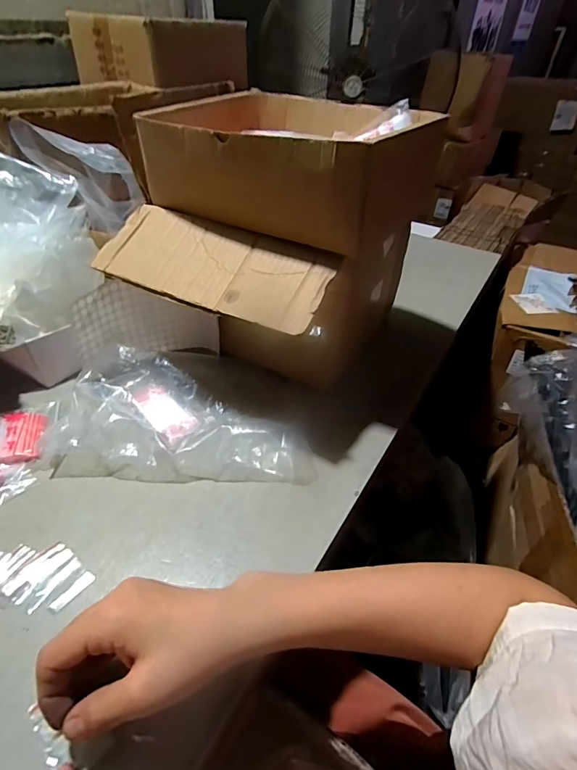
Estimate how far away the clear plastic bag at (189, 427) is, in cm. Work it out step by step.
Edge pixels: (44, 438), (310, 452)
Physical size: about 31.6 cm
Apparent size = sqrt((310 - 44)^2 + (452 - 438)^2) = 266 px
Focal length: about 410 px
Depth = focal length * physical size / apparent size = 410 * 31.6 / 266 = 48.7 cm
